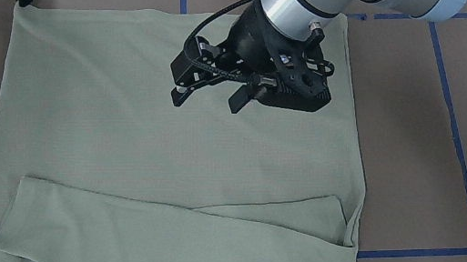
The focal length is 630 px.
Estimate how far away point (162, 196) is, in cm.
87.0
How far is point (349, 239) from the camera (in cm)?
84.0
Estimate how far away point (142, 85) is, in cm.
94.3
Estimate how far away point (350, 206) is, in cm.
86.7
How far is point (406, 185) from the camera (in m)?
0.893
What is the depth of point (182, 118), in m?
0.918
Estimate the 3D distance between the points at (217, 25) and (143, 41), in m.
0.118
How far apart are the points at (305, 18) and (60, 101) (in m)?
0.443
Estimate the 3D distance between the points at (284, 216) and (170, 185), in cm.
16.4
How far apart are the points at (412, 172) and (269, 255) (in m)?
0.251
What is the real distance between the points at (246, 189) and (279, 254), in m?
0.108
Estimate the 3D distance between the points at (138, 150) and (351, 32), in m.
0.393
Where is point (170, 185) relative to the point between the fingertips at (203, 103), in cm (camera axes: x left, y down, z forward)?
4.9, 10.4, 8.6
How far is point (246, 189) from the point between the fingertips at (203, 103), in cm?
15.1
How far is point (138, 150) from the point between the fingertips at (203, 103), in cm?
15.2
